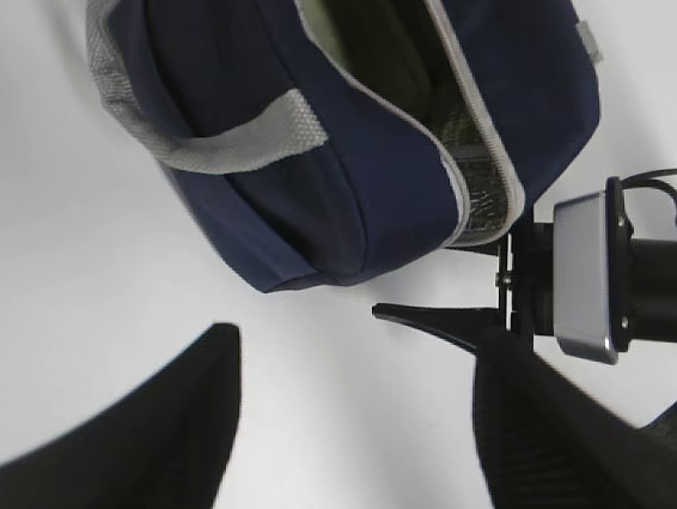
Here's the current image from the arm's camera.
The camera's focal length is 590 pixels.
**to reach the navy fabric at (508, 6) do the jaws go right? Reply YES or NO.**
YES

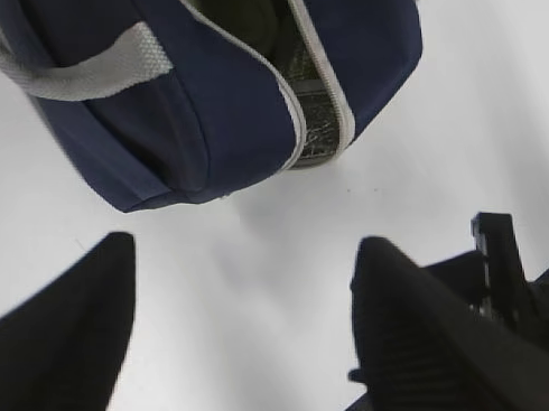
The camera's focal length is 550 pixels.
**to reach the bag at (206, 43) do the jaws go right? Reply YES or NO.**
NO

